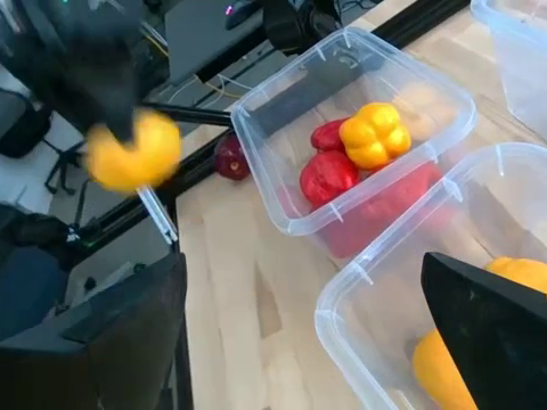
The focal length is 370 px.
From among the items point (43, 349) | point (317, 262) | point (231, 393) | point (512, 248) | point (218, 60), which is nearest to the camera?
point (43, 349)

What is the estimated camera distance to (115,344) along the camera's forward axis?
6.7 centimetres

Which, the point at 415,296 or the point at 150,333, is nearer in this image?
the point at 150,333

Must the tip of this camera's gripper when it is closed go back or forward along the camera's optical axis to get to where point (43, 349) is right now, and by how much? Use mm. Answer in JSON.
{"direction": "back", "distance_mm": 53}

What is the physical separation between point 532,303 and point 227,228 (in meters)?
0.524

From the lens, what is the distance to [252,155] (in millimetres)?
394

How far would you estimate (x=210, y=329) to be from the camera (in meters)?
0.477

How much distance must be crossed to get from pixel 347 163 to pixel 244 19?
0.633 metres

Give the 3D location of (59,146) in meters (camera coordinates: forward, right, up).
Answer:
(3.641, -2.110, 0.580)

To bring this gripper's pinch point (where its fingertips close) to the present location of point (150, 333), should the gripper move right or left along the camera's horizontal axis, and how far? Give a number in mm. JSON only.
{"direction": "left", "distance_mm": 39}

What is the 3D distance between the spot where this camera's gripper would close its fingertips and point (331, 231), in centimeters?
24.7

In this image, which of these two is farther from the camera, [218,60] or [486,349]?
[218,60]

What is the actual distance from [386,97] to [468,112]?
6.55 inches

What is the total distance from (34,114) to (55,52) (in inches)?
149.33

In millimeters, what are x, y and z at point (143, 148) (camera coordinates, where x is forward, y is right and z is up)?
(323, -114, 49)

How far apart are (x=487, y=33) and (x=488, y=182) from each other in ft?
1.321

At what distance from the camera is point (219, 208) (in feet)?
2.031

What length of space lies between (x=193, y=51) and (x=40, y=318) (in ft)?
4.005

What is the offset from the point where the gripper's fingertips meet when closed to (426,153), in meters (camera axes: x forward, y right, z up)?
(0.172, 0.106, 0.059)

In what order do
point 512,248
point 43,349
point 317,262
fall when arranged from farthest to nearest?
point 317,262 → point 512,248 → point 43,349

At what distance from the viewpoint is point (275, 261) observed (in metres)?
0.491

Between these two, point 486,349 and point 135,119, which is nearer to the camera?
point 486,349

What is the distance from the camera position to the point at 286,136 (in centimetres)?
64.0

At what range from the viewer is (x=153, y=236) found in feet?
2.259

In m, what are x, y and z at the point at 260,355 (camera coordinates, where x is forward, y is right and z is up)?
(0.419, -0.015, -0.172)

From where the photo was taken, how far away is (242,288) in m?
0.492

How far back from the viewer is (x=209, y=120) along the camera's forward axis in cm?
61.9
